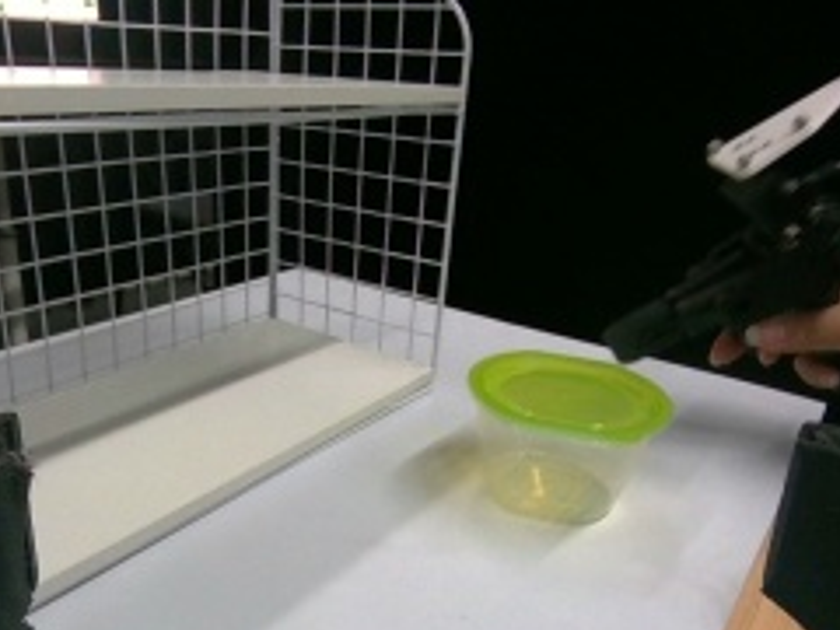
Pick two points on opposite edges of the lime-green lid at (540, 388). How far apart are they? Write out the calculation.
Physical span ~ 10.0 cm
Edges: (469, 374), (668, 414)
Span in pixels = sqrt((668 - 469)**2 + (414 - 374)**2) = 203 px
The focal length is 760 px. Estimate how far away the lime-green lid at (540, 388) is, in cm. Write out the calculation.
Depth = focal length * physical span / span in pixels = 760 * 10.0 / 203 = 37.4 cm
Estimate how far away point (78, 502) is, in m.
0.369
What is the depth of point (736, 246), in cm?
45.3
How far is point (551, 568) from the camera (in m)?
0.363
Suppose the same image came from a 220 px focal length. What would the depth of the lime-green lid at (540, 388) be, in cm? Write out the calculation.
Depth = focal length * physical span / span in pixels = 220 * 10.0 / 203 = 10.8 cm
